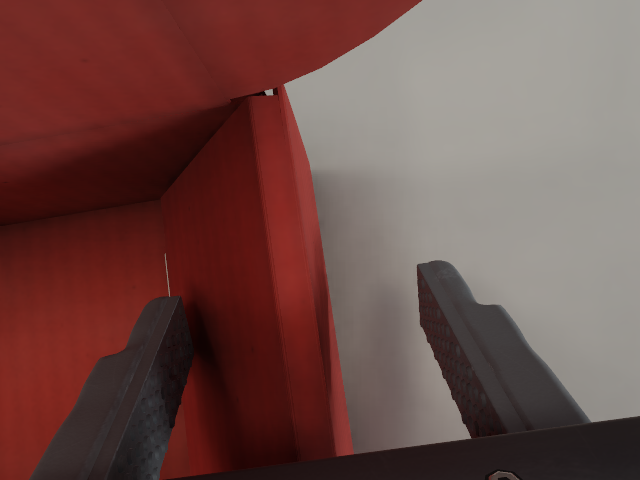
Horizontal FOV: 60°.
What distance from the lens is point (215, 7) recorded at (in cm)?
9.2

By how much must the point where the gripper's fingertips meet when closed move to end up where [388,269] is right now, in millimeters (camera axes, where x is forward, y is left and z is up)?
(40, -30, 9)

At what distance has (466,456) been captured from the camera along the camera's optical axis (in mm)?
71

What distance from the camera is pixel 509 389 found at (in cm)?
10.1

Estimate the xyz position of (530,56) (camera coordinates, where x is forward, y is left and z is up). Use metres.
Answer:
(0.209, -0.080, 0.069)

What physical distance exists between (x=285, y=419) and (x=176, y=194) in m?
0.087

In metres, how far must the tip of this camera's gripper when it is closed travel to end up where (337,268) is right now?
0.044

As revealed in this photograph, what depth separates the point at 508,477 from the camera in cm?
6.7

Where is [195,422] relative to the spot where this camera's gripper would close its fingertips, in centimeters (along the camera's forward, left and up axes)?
(0.8, 3.4, -3.6)

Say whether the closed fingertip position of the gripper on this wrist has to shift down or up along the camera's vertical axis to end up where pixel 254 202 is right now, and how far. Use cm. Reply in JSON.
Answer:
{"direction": "up", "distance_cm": 2.9}

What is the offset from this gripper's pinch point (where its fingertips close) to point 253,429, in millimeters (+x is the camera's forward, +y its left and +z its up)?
(-29, 11, -26)

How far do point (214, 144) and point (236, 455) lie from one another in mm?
82

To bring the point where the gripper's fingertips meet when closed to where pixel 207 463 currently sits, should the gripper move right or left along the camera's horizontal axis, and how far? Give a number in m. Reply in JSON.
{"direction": "left", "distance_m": 0.028}

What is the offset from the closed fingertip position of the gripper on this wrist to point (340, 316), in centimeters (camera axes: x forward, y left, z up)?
(3.9, -1.2, -0.8)

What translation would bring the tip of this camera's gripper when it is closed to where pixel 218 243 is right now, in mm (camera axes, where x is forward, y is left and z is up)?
(-16, 22, 19)

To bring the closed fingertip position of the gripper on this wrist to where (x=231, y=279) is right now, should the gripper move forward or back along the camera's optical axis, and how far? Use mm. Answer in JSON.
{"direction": "back", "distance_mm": 22}

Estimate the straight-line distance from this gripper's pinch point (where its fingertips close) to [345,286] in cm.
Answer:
4.3

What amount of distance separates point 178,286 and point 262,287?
0.206 feet

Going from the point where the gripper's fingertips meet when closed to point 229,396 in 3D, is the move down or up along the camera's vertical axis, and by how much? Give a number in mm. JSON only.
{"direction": "down", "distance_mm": 21}

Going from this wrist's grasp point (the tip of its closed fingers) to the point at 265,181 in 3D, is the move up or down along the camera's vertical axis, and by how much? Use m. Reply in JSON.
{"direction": "up", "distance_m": 0.033}
